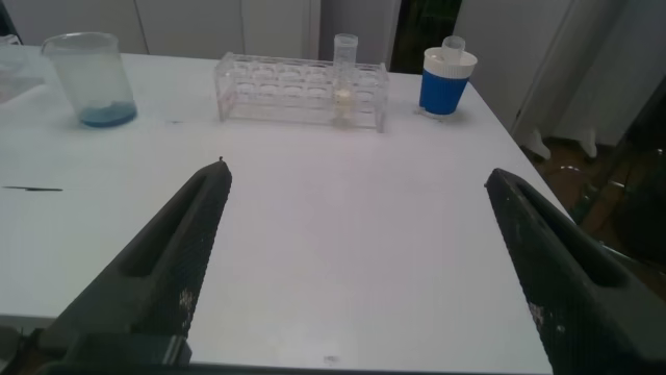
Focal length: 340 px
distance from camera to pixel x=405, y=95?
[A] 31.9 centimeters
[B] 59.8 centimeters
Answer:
B
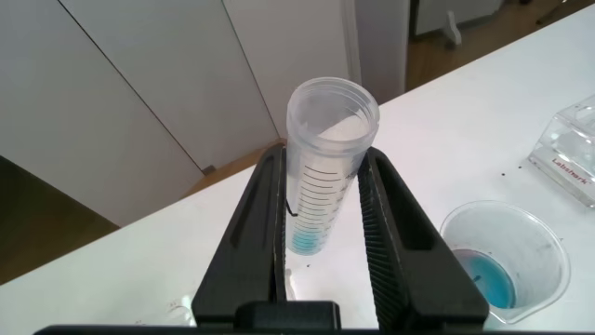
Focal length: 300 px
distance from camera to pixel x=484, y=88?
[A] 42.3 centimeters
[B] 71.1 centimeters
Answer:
A
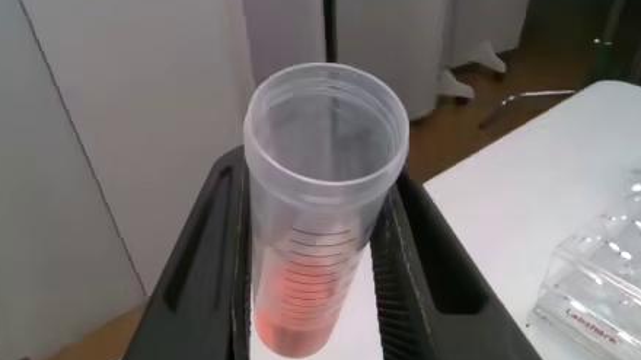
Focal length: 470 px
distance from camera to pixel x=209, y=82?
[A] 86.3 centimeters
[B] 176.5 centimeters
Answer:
A
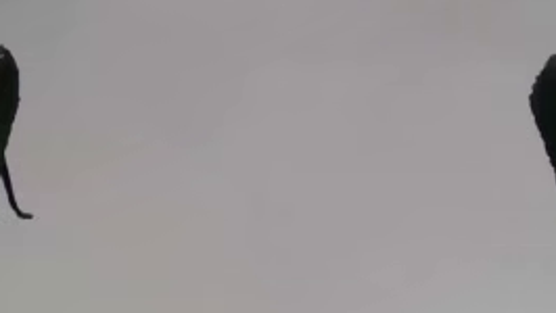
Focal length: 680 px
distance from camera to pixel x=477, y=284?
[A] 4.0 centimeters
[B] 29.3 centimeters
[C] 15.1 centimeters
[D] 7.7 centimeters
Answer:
B
